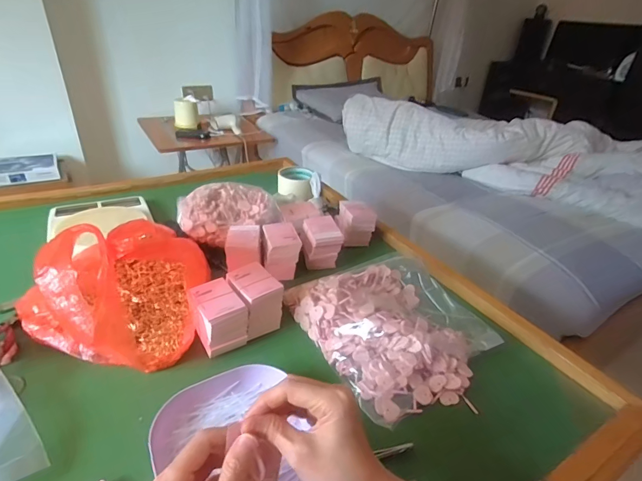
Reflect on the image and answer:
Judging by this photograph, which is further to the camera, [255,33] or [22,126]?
[255,33]

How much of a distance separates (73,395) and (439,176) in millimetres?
1333

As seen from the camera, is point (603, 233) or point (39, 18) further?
point (39, 18)

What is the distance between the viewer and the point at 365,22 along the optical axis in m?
2.08

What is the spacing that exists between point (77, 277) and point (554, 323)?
3.480 feet

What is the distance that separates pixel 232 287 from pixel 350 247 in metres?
0.29

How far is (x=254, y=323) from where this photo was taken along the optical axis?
47.0 centimetres

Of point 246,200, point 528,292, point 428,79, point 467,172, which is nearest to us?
point 246,200

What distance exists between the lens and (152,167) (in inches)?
80.25

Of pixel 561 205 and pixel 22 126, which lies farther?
pixel 22 126

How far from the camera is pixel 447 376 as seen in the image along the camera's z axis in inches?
16.94

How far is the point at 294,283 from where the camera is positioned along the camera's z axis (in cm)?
61.2

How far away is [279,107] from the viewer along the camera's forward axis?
1.98 m

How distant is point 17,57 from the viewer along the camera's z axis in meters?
1.46

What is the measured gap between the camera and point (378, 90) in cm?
213.0

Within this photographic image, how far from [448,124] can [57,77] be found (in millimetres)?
1573

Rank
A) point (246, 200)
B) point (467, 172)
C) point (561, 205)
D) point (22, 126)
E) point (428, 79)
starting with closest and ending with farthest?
point (246, 200) < point (561, 205) < point (467, 172) < point (22, 126) < point (428, 79)

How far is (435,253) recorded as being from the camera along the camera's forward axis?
121.3cm

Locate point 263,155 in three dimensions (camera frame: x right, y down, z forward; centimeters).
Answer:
(-32.0, -47.3, 210.2)

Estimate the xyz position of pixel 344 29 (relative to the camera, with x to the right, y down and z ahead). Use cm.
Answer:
(12.4, -113.2, 203.5)

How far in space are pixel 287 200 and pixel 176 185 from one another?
0.928ft

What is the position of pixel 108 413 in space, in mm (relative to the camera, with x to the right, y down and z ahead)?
(-222, 181, 396)

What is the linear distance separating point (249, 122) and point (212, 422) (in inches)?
73.46
